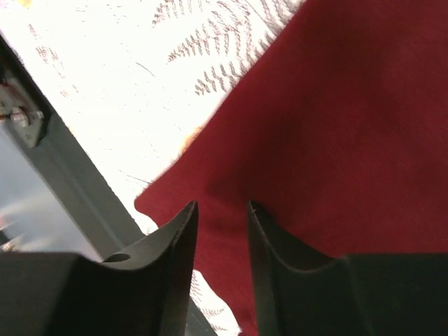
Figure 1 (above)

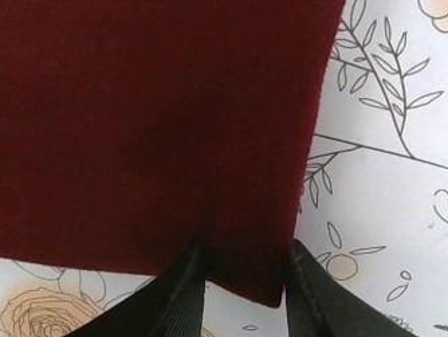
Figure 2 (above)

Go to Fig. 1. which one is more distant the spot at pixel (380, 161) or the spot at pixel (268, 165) the spot at pixel (268, 165)
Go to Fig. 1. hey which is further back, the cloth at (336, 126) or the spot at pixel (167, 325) the cloth at (336, 126)
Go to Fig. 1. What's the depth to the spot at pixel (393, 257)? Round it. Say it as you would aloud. three centimetres
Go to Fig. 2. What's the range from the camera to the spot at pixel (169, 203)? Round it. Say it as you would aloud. fifteen centimetres
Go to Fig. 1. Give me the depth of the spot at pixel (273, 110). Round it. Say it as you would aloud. twelve centimetres
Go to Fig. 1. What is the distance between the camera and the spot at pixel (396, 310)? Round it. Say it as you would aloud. three centimetres
